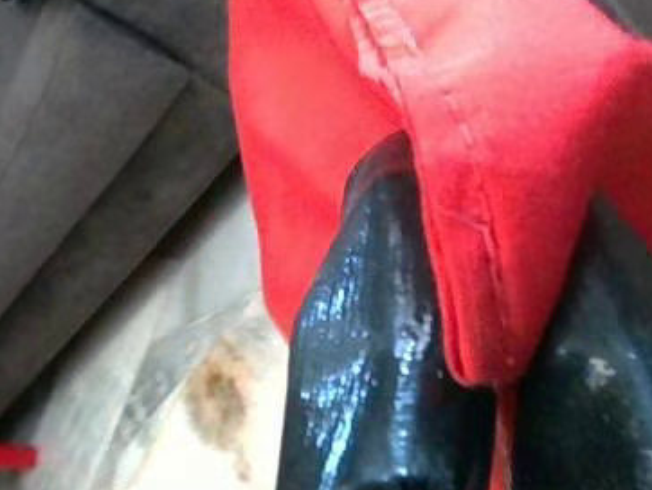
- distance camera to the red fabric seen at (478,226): 5.7 centimeters
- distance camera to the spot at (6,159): 93.9 centimeters
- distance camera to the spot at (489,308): 5.6 centimeters
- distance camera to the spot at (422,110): 6.3 centimeters
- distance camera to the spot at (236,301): 104.9 centimeters
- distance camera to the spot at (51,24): 86.7 centimeters
